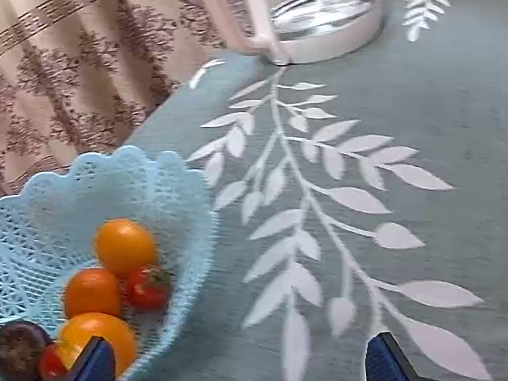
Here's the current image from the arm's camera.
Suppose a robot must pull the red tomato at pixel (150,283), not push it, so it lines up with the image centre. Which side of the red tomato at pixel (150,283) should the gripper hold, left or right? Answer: right
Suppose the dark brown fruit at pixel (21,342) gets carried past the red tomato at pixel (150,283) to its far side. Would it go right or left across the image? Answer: right
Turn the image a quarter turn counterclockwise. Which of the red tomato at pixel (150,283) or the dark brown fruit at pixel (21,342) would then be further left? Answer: the red tomato
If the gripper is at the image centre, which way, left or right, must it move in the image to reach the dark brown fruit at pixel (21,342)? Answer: left
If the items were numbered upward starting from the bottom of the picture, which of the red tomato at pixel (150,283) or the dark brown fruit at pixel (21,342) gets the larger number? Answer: the red tomato
